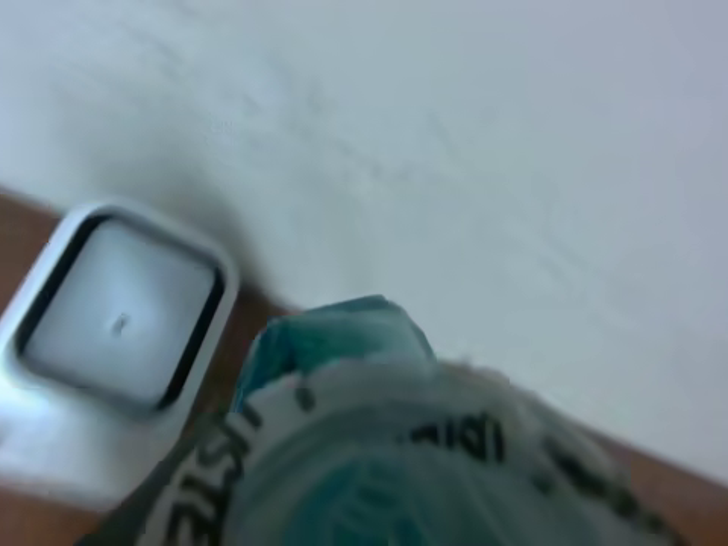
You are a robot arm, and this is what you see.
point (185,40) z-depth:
207 millimeters
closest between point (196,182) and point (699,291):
point (196,182)
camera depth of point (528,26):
204 millimeters
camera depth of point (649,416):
463 millimeters
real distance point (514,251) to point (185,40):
212 millimeters
